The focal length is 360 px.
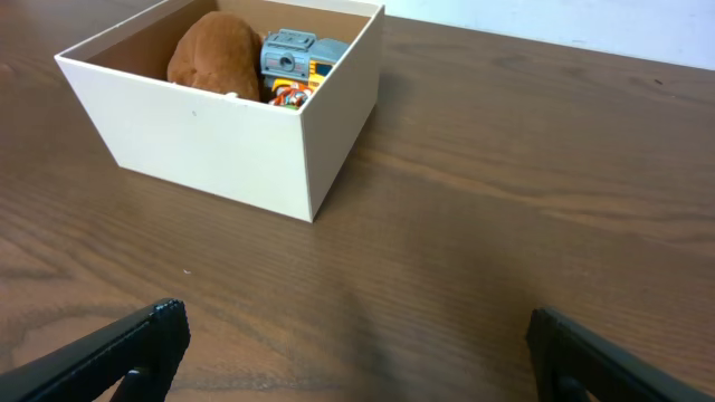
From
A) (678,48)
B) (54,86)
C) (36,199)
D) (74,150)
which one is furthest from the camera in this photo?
(678,48)

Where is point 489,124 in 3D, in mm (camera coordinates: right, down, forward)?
(143, -79, 381)

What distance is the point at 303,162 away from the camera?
0.234 m

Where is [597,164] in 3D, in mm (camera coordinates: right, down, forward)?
(232, -33, 343)

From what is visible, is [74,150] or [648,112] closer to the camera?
[74,150]

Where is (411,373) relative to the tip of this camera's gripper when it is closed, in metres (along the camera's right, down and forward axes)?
(0.034, 0.067, 0.116)

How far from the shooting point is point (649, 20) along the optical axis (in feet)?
1.531

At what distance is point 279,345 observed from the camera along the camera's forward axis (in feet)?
0.719

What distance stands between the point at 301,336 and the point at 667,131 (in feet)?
1.415

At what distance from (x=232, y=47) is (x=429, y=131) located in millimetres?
201

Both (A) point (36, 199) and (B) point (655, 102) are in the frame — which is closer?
(A) point (36, 199)

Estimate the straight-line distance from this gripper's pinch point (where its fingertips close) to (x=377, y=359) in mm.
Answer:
136

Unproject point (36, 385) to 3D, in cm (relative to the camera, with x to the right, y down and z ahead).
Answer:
(-4.9, 2.9, 5.6)

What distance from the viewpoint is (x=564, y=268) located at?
10.35 inches

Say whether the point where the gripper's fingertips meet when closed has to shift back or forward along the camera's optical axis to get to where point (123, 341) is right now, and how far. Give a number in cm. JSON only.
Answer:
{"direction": "back", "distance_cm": 2.2}

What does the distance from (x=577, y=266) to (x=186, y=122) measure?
0.968 ft

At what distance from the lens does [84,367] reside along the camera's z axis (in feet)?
0.206

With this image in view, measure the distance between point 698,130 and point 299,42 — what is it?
430 millimetres

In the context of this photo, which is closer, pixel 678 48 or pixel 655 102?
pixel 655 102

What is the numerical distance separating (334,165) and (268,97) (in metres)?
0.110

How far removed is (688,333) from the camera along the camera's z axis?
232mm

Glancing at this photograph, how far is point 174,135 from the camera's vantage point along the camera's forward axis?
0.256 metres

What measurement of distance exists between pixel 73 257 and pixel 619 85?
1.939ft

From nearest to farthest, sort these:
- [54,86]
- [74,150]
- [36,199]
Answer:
[36,199], [74,150], [54,86]

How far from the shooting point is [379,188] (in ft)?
1.024

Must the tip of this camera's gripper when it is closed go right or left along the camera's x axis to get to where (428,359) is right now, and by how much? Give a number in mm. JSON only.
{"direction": "right", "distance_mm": 45}

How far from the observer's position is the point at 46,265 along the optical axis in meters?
0.251
